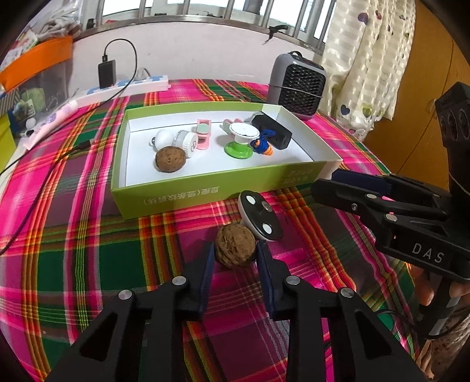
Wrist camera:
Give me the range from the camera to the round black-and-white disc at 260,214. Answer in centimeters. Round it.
13

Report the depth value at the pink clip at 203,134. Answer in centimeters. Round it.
19

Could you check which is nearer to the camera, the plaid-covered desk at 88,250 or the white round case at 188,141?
plaid-covered desk

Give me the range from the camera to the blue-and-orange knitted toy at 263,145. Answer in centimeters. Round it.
20

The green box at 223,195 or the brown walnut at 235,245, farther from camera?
green box

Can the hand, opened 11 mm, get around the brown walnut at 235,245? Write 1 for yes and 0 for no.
0

